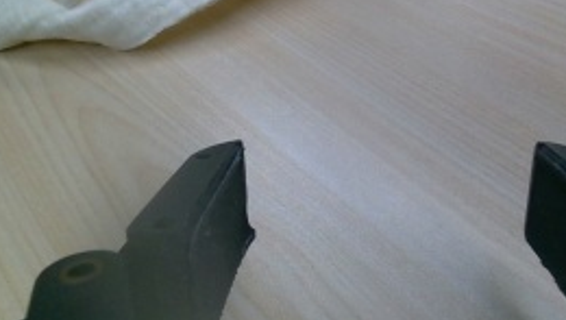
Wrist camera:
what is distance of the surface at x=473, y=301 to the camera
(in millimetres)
About 120 mm
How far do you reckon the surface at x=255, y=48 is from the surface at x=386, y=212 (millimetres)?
About 87 mm
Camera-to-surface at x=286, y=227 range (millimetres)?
About 144 mm
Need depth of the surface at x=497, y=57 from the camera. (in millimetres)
About 158 mm
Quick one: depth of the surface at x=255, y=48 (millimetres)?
About 187 mm
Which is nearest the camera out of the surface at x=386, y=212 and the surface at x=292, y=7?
The surface at x=386, y=212
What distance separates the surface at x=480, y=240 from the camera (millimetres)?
About 127 mm
